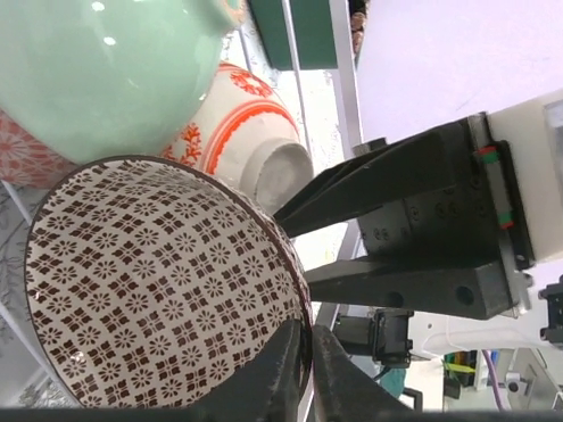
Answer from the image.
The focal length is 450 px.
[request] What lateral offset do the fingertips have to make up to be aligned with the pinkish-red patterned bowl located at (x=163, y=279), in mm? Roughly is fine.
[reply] 60 mm to the left
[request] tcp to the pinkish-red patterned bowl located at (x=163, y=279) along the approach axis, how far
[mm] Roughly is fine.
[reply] 37 mm
